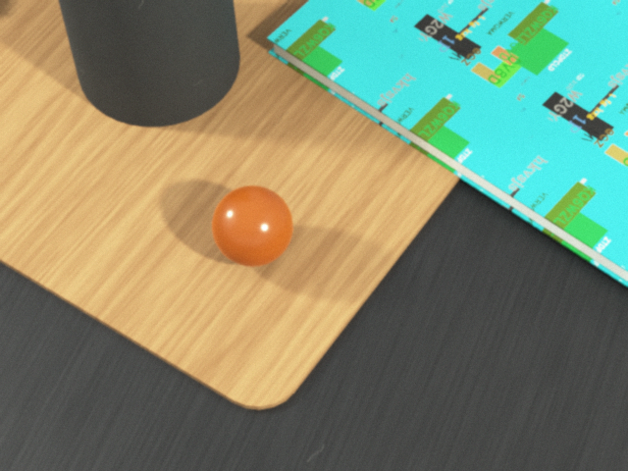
| camera range to the ball @ (252,226) | 59 cm |
| distance from camera to the surface at (552,54) | 65 cm |
| the surface at (93,105) camera depth | 66 cm |
| the surface at (610,171) camera depth | 62 cm |
| distance from the ball @ (252,226) to the surface at (602,414) | 14 cm |
| the surface at (602,414) distance from viewpoint | 57 cm |
